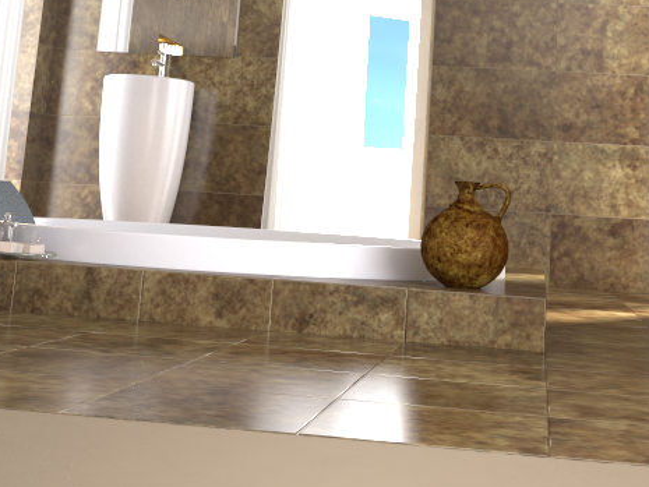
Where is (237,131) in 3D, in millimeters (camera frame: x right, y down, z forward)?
(-455, -581, 6403)

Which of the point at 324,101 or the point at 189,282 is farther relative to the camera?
the point at 324,101

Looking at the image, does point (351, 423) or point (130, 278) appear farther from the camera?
point (130, 278)

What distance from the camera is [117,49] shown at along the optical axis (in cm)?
650

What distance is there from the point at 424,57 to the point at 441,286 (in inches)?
130

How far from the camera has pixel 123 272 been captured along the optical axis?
3167mm

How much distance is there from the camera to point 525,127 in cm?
614

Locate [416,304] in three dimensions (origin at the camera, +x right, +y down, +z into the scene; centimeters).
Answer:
(22, 14, 304)

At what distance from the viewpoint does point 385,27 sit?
22294 mm

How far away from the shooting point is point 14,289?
3.22m

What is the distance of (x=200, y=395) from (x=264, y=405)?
0.39 feet

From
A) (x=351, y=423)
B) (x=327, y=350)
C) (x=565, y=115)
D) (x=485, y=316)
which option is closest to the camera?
(x=351, y=423)

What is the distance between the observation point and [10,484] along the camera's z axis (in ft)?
4.43

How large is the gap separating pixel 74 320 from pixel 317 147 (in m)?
3.34

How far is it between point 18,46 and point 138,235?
3.11 metres

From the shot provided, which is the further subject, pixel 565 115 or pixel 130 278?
pixel 565 115

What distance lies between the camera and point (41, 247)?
10.8 ft

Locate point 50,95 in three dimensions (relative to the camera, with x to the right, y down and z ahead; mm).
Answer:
(-1475, -792, 6579)

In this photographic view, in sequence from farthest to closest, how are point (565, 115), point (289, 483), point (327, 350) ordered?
point (565, 115), point (327, 350), point (289, 483)

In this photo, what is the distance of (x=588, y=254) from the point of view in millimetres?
6104

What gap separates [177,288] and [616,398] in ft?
4.15

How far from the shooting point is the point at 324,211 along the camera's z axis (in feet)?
20.6

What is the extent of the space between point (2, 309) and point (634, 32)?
12.8 feet
